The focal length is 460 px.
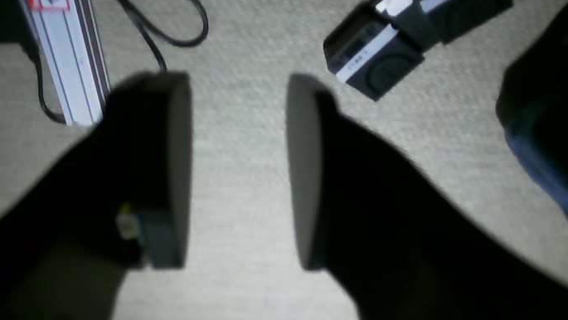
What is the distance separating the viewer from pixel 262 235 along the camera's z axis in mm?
916

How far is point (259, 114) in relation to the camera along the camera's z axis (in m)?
0.723

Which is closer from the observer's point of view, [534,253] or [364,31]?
[364,31]

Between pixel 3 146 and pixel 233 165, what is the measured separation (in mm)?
411

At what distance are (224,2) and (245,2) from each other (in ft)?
0.095

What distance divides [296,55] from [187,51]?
0.516ft

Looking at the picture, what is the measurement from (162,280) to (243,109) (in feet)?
1.611

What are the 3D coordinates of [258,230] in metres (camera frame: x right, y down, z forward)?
(-0.054, 0.138, 0.903)

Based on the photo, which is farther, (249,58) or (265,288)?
(265,288)

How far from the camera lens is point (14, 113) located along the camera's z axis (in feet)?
2.355

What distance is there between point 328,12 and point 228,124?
236 mm

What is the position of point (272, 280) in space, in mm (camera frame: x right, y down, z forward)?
(-29, 265, 1017)

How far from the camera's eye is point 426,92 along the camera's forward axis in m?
0.729

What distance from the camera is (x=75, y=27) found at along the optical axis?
550 millimetres

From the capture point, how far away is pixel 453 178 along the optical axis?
0.858 m

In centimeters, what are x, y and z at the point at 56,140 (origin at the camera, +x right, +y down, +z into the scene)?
(-39.9, -3.4, 76.0)

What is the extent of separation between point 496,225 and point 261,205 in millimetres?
471

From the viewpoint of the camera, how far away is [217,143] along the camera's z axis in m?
0.752

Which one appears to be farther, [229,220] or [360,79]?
[229,220]

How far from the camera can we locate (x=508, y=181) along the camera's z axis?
34.39 inches

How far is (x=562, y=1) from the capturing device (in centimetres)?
64.2
